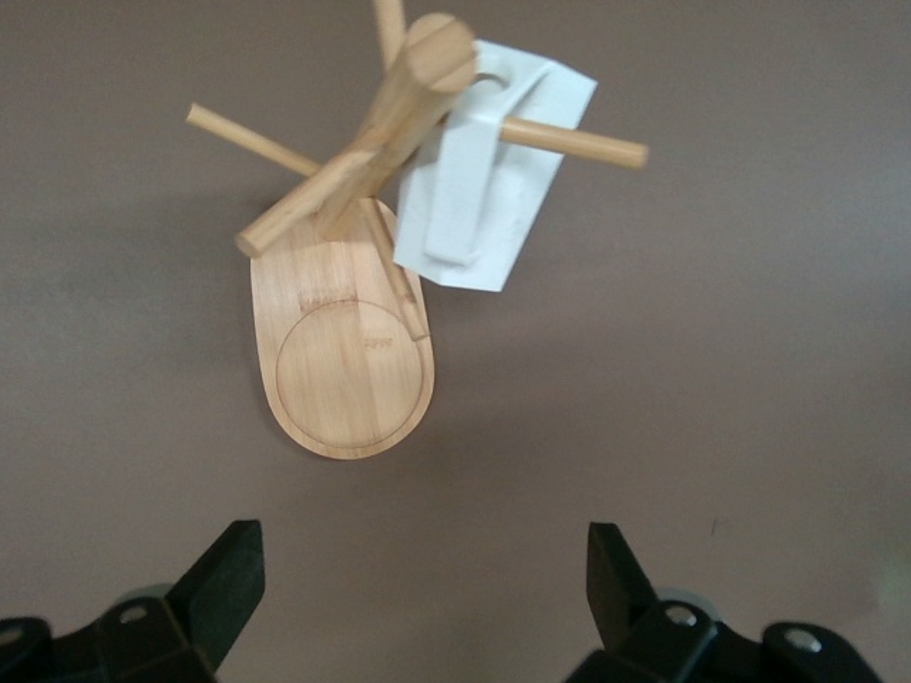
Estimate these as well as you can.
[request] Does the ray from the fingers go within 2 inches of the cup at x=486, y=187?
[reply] no
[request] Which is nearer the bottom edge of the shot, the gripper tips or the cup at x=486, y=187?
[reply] The gripper tips are closer to the bottom edge than the cup at x=486, y=187.
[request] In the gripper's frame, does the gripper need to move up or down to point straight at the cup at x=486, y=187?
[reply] Move the gripper up.
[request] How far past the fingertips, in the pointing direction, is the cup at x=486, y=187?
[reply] About 2.7 inches, forward only.
